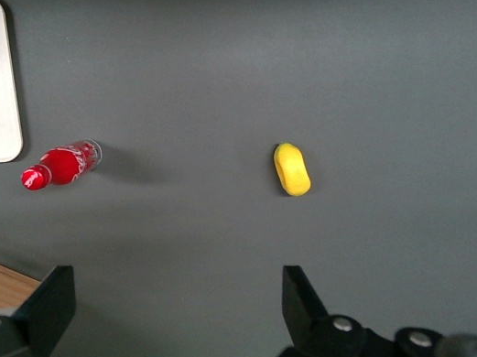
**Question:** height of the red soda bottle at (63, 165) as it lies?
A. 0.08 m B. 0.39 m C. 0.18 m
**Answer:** C

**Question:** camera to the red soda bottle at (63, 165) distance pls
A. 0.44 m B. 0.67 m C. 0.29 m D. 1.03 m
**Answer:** A

